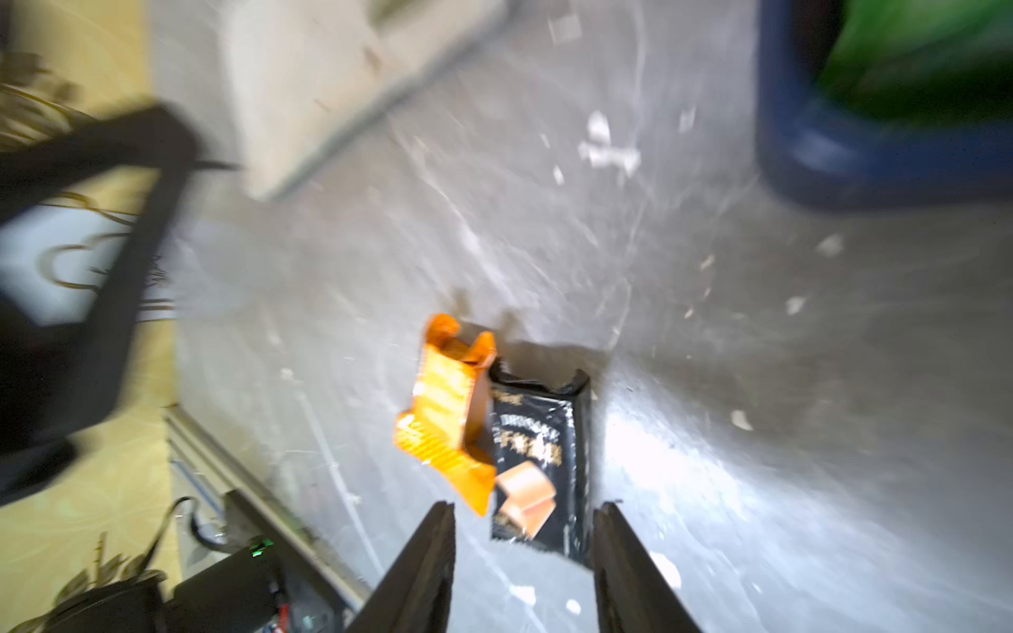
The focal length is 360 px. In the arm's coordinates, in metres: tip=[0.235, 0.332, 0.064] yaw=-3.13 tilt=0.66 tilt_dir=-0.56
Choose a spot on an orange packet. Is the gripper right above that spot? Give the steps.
Orange packet: pixel (445, 416)
Where the gripper would land: (587, 442)
Error right in the picture ≈ -0.067 m
Error up in the picture ≈ -0.002 m
Picture right, in the arm's axes = (cos(yaw), sin(yaw)) = (cos(-3.13), sin(-3.13)) = (-1.000, -0.012)
Picture up, in the arm's axes = (-sin(yaw), cos(yaw)) = (0.012, -1.000)
Move = error right * picture right + error up * picture up = -0.067 * (-1.000, -0.012) + (-0.002) * (0.012, -1.000) = (0.067, 0.003) m
New position = tip + move = (0.235, 0.332) + (0.067, 0.003) = (0.302, 0.335) m
Distance to move = sqrt(0.067^2 + 0.003^2) = 0.067 m
Lined up (within 0.02 m)? 0.067 >= 0.02, so no
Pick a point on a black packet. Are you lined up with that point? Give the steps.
Black packet: pixel (539, 438)
Where the gripper would land: (587, 442)
Error right in the picture ≈ -0.018 m
Error up in the picture ≈ -0.001 m
Picture right, in the arm's axes = (cos(yaw), sin(yaw)) = (cos(-3.13), sin(-3.13)) = (-1.000, -0.012)
Picture up, in the arm's axes = (-sin(yaw), cos(yaw)) = (0.012, -1.000)
Move = error right * picture right + error up * picture up = -0.018 * (-1.000, -0.012) + (-0.001) * (0.012, -1.000) = (0.018, 0.001) m
New position = tip + move = (0.235, 0.332) + (0.018, 0.001) = (0.253, 0.333) m
Distance to move = sqrt(0.018^2 + 0.001^2) = 0.018 m
Lined up (within 0.02 m)? 0.018 < 0.02, so yes
